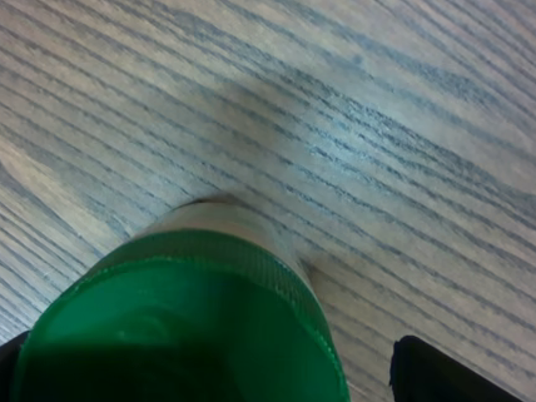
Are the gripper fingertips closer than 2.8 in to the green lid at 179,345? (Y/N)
Y
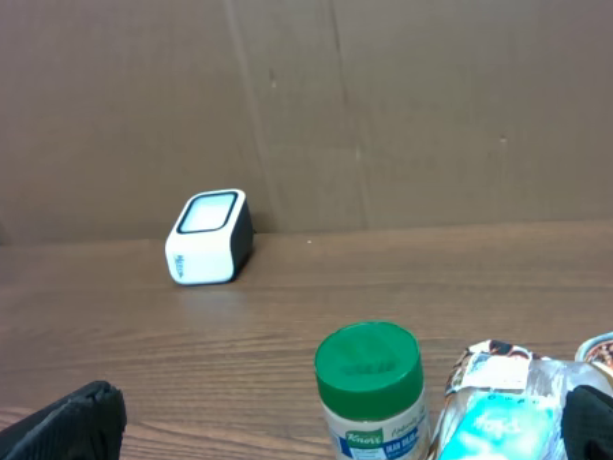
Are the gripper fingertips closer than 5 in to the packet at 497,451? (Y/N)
N
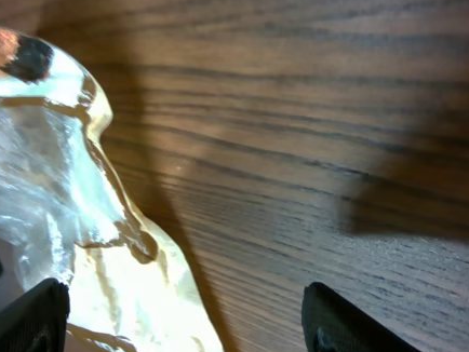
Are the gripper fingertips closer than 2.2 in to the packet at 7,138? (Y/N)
N
